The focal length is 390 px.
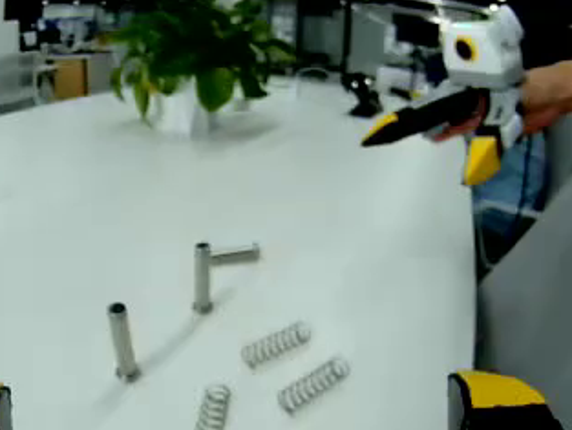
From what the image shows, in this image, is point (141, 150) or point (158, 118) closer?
point (141, 150)

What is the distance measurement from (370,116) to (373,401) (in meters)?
1.029

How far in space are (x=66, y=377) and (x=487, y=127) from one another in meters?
0.374

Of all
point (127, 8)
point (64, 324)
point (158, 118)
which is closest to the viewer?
point (64, 324)

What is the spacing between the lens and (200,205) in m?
0.467

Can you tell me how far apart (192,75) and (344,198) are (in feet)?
1.235

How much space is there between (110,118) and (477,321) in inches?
35.01

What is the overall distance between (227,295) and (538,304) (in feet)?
0.886

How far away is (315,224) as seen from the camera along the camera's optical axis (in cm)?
45.6

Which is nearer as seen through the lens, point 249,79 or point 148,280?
point 148,280

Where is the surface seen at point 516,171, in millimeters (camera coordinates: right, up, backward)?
(726, 129, -1054)

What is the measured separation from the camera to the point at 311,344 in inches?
10.86

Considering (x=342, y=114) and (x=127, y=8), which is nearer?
(x=342, y=114)

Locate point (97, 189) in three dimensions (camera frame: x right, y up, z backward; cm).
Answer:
(-25.4, 3.5, -48.2)

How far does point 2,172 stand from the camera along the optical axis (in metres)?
0.500

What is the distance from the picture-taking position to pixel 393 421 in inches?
8.51

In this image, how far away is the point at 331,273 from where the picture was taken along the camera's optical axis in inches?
14.40

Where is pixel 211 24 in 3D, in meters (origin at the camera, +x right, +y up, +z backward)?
(-0.128, 0.350, -0.643)

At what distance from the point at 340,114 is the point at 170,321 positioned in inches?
38.90

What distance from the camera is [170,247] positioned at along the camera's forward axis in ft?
1.228

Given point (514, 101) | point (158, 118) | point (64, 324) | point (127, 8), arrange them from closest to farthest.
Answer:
1. point (64, 324)
2. point (514, 101)
3. point (158, 118)
4. point (127, 8)

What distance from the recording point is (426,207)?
54.0cm

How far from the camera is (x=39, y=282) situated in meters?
0.288
